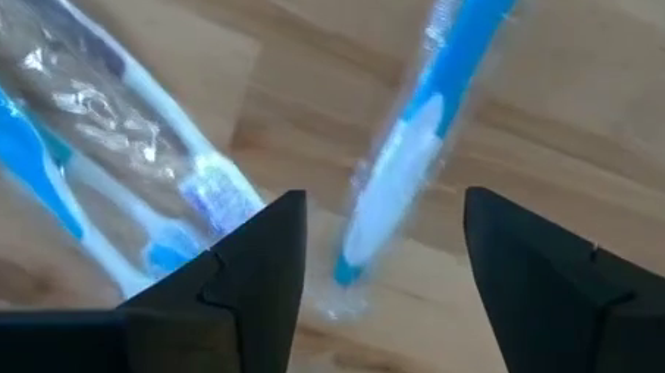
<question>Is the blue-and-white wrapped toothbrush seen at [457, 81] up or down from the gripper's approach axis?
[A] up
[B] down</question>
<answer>[A]</answer>
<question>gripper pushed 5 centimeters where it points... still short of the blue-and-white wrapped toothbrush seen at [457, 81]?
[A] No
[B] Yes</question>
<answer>[A]</answer>
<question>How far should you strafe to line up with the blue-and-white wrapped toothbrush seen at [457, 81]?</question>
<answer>Right by 0.019 meters</answer>
